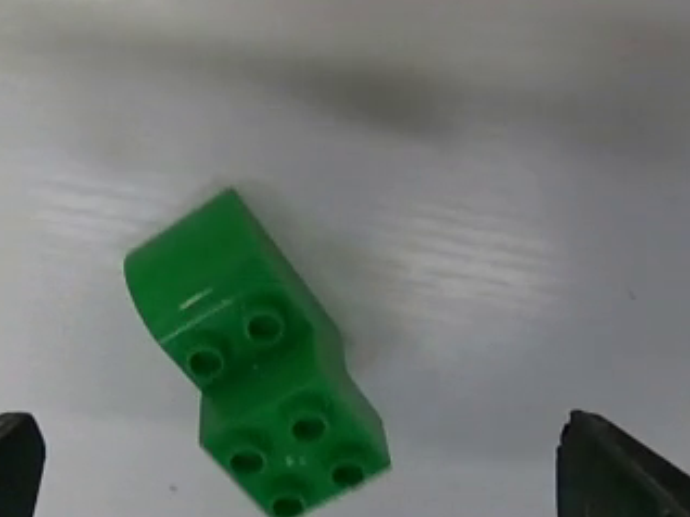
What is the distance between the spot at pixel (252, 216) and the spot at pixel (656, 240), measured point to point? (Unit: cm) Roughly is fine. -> about 10 cm
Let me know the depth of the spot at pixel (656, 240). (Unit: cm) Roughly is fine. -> about 22 cm
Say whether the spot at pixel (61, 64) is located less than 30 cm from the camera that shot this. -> yes
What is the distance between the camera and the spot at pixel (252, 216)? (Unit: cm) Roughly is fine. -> about 20 cm
